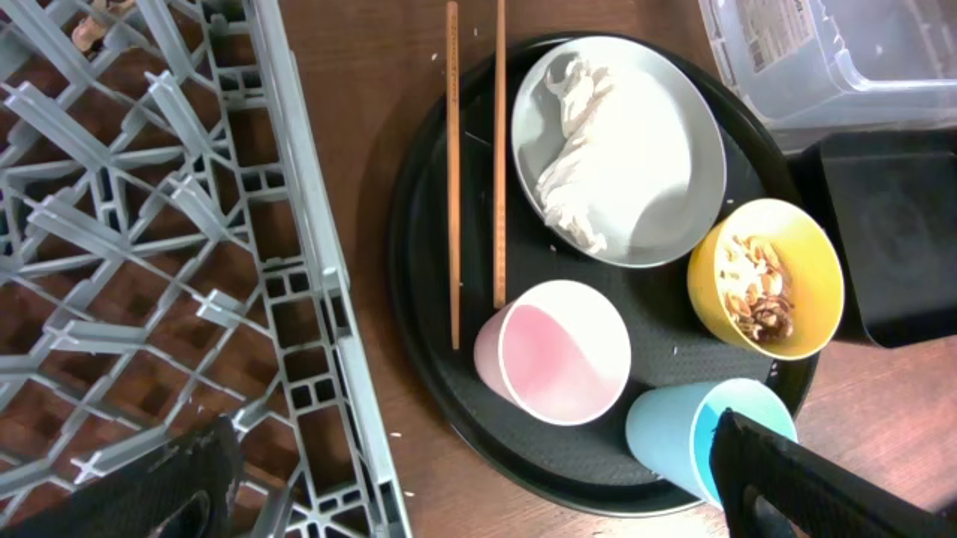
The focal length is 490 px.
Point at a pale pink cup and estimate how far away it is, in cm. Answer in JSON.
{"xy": [554, 348], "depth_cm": 31.5}
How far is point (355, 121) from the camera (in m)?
0.342
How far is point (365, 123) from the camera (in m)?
0.344
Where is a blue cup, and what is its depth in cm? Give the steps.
Location: (676, 411)
Edges: (657, 473), (759, 383)
Apparent size = sqrt((759 - 657)^2 + (473 - 383)^2) = 136 px
True size: about 8.6 cm
Depth = focal length * true size / apparent size = 490 * 8.6 / 136 = 31.0 cm
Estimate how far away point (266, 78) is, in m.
0.242
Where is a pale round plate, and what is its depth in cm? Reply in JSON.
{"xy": [652, 230], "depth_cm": 38.6}
